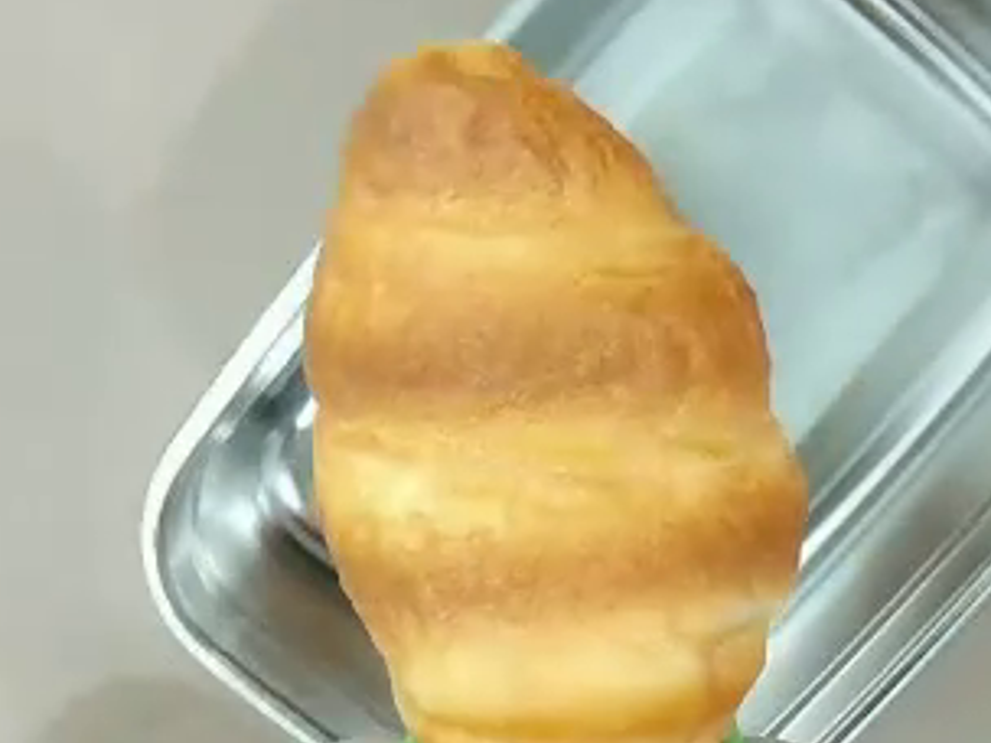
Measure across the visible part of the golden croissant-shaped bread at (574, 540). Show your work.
Real size ≈ 4.4 cm
Edge pixels: (353, 600), (803, 479)
Size in pixels = √((803 − 353)² + (600 − 479)²) = 466 px
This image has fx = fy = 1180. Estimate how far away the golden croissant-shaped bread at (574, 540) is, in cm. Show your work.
Distance from the camera = focal length × real size / size in pixels = 1180 × 4.4 / 466 = 11.1 cm
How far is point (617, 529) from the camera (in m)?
0.102
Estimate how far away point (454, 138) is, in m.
0.105
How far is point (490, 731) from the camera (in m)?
0.101
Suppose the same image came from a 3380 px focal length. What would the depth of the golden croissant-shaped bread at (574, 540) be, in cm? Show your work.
Distance from the camera = focal length × real size / size in pixels = 3380 × 4.4 / 466 = 31.9 cm
